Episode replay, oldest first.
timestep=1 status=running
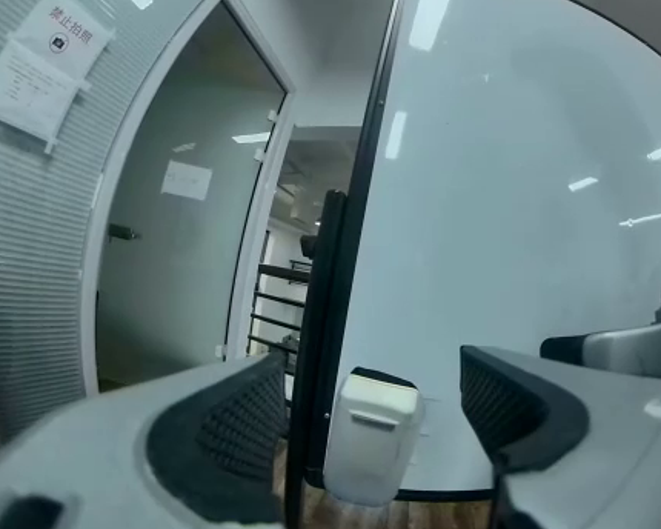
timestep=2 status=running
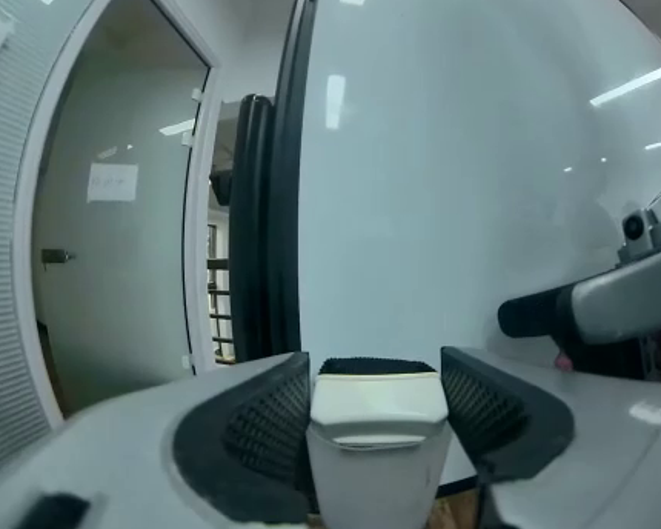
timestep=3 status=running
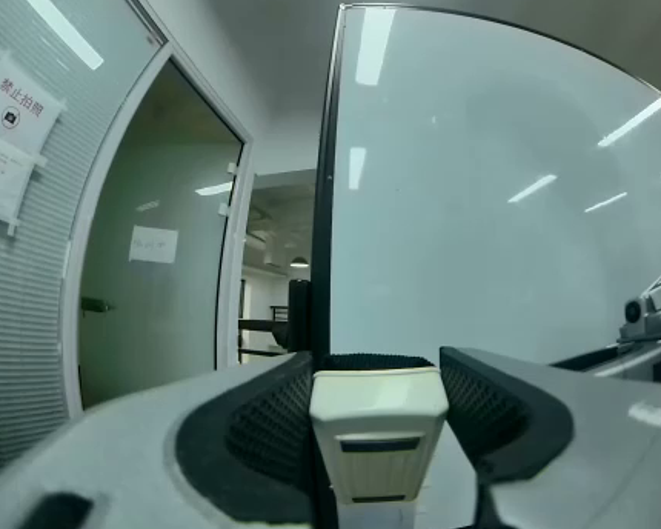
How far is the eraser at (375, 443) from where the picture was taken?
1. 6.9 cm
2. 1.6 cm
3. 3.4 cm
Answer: 1
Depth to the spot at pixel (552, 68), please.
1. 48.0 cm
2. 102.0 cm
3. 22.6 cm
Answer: 3
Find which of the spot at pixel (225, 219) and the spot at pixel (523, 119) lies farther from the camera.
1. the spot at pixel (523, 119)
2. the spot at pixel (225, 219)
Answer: 2
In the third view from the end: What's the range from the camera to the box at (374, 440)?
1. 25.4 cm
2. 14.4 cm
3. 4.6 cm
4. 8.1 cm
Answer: 2
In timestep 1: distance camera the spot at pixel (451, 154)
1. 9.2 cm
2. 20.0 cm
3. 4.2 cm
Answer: 2
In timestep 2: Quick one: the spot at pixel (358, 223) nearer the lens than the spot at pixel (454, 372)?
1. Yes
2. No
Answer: 2
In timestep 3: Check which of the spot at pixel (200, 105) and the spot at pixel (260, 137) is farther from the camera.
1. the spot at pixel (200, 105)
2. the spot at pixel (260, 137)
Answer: 2
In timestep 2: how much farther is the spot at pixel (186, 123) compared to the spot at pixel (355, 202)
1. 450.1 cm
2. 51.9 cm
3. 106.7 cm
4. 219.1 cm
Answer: 3
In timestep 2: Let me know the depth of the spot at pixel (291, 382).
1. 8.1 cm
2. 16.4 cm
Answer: 1
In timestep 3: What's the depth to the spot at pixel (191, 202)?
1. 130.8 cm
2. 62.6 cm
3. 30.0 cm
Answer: 1
